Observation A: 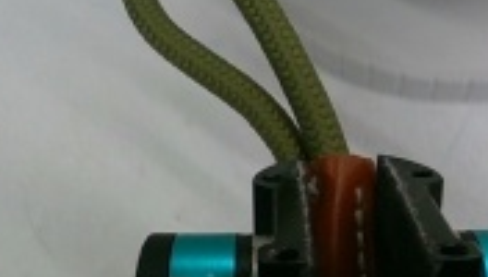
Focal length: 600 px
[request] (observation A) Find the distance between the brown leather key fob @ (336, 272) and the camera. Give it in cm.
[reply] Approx. 10.5 centimeters.
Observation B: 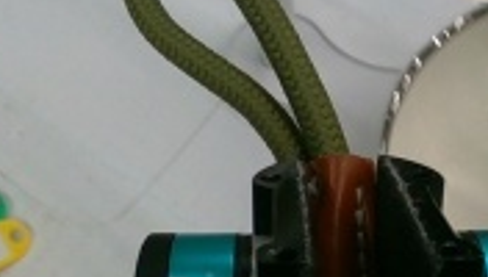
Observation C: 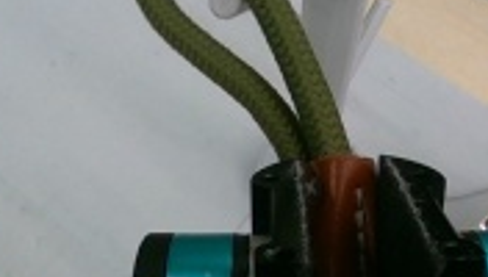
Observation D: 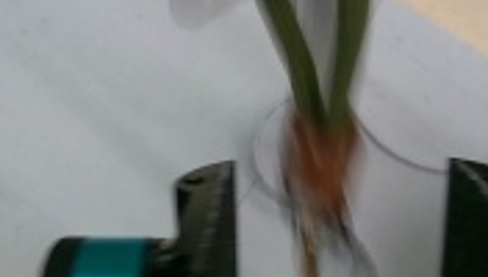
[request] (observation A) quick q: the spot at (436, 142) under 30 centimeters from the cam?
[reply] Yes.
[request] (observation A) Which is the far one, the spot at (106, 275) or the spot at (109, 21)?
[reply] The spot at (109, 21).
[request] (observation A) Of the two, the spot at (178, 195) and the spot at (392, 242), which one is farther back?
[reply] The spot at (178, 195).
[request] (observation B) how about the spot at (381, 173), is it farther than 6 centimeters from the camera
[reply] Yes.
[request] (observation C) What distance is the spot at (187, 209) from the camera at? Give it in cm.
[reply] Approx. 33.1 centimeters.
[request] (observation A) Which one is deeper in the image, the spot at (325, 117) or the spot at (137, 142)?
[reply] The spot at (137, 142).
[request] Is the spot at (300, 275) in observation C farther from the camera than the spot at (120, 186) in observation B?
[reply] No.
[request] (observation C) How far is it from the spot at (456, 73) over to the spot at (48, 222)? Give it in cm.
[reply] Approx. 25.9 centimeters.
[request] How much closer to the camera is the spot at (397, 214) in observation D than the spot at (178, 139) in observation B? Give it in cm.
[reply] 5.4 centimeters.
